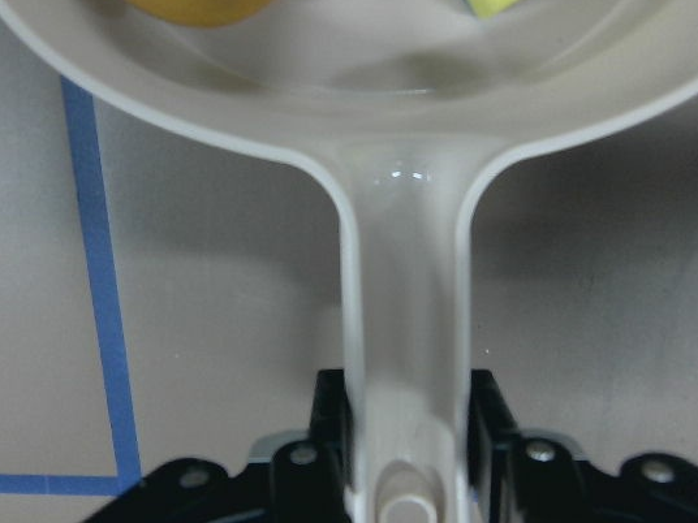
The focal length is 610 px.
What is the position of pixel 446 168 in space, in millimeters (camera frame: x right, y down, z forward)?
(24, -23, 152)

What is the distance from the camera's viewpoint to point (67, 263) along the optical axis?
218mm

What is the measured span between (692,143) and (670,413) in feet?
0.340

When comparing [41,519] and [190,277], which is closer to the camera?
[190,277]

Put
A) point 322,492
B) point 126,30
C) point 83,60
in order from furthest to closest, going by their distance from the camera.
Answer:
point 126,30, point 83,60, point 322,492

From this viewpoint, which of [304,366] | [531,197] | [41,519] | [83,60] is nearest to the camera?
[83,60]

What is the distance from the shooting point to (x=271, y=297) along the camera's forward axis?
22.0cm

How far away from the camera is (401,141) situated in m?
0.157

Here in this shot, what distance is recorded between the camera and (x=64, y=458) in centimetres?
24.5

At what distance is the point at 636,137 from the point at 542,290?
0.060 m

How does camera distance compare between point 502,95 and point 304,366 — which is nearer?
point 502,95

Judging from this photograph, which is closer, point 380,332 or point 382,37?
point 380,332

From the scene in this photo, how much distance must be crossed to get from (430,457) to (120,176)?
5.32 inches

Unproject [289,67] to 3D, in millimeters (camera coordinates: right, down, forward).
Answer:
(-18, -60, 188)

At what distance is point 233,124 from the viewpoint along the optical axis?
0.524 feet

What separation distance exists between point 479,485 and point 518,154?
7.4 centimetres

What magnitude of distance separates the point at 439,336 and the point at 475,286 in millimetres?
62

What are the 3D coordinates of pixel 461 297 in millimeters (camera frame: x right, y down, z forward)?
(28, 9, 154)

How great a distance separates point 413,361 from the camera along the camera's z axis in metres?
0.162

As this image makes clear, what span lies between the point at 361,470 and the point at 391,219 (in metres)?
0.064

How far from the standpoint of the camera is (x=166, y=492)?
3.94 inches

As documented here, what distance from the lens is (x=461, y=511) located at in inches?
6.16

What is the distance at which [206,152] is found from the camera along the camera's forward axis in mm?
203
